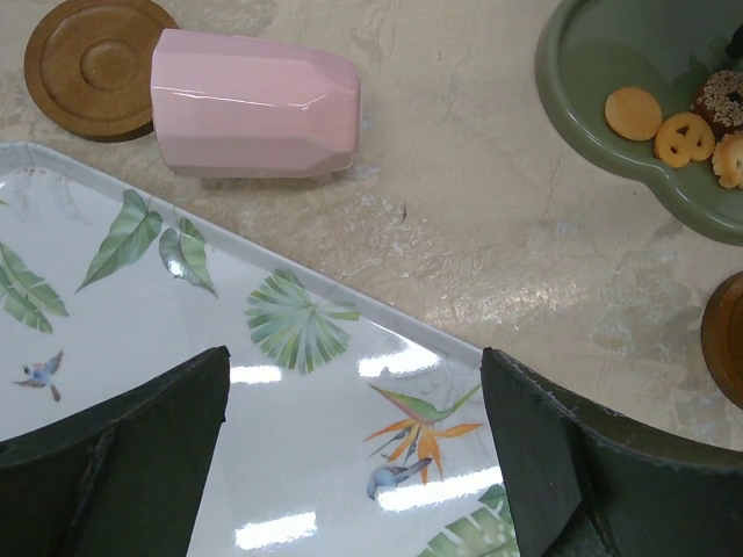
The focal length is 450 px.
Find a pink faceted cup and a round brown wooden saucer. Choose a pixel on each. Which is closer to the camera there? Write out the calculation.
Pink faceted cup: at (246, 107), depth ≈ 24.2 cm
Round brown wooden saucer: at (723, 313), depth ≈ 30.5 cm
Depths: 24.2 < 30.5
Closer: pink faceted cup
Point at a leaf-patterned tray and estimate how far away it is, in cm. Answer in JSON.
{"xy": [354, 447], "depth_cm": 28.5}
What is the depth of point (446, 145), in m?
0.325
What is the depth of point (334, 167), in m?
0.280
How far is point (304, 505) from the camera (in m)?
0.278
